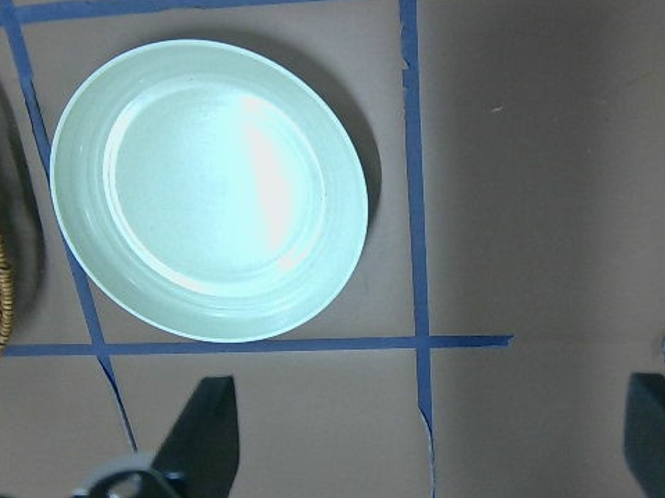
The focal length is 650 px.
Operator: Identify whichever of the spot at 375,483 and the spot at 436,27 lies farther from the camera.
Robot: The spot at 375,483 is further.
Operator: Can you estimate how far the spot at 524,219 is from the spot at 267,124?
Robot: Approximately 0.172 m.
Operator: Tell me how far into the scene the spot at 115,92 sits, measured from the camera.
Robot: It's roughly 0.392 m from the lens.
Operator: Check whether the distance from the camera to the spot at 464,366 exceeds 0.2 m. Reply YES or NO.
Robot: YES
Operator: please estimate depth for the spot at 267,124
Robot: About 0.396 m from the camera.
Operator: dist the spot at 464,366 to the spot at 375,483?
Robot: About 0.130 m.
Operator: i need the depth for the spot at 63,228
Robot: Estimated at 0.424 m.
